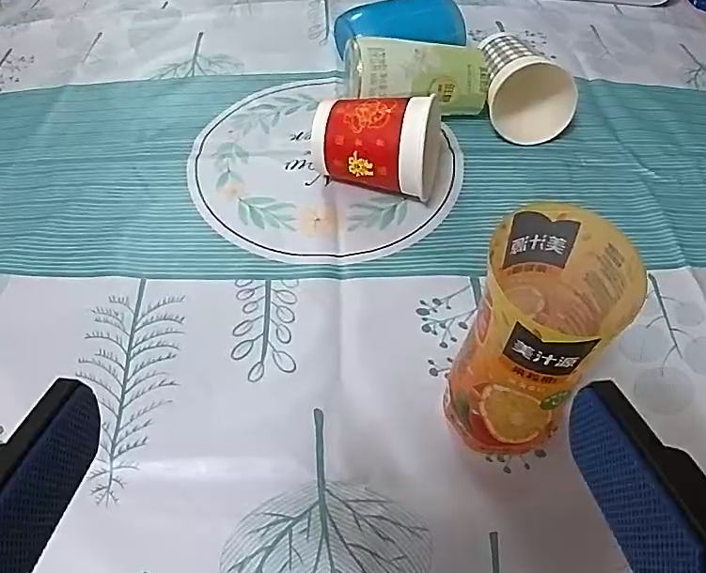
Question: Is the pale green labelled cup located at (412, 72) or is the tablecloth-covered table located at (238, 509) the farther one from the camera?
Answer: the pale green labelled cup

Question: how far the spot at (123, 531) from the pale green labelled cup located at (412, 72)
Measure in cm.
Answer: 35.2 cm

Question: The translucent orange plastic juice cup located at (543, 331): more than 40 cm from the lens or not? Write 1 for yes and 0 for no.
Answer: 0

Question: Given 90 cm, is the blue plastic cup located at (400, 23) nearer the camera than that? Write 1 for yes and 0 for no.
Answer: 1

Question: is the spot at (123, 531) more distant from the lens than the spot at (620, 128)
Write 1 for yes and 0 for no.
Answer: 0

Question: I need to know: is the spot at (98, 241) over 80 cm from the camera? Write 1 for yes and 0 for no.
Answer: 0

